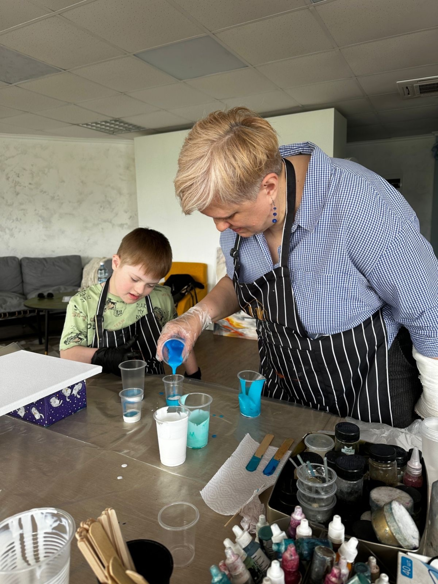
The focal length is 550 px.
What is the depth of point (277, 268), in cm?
129.4
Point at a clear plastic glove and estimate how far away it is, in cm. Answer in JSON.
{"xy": [185, 327], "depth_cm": 139.7}
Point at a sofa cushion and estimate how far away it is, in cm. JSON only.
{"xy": [51, 273], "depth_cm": 495.7}
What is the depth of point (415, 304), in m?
1.17
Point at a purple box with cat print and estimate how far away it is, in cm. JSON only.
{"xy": [54, 406], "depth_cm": 125.1}
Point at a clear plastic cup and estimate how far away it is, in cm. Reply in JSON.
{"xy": [180, 531], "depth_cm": 87.7}
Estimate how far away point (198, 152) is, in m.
1.10
